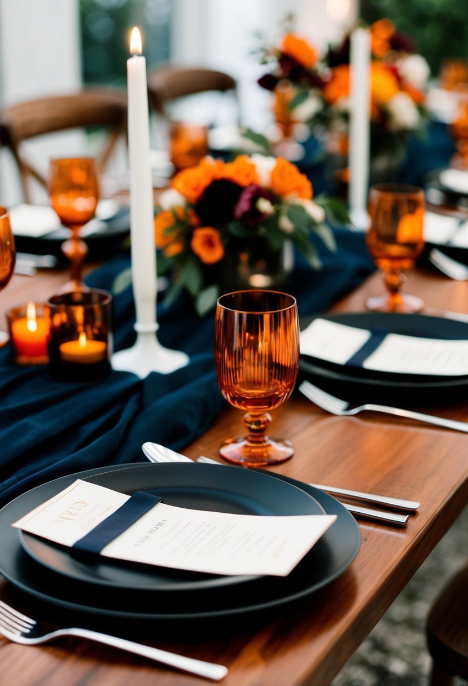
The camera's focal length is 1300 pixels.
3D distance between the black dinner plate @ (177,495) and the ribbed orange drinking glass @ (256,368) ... 0.142 metres
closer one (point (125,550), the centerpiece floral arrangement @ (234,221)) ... point (125,550)
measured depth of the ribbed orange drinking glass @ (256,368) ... 1.164 metres
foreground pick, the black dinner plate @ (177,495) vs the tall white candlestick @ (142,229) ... the black dinner plate
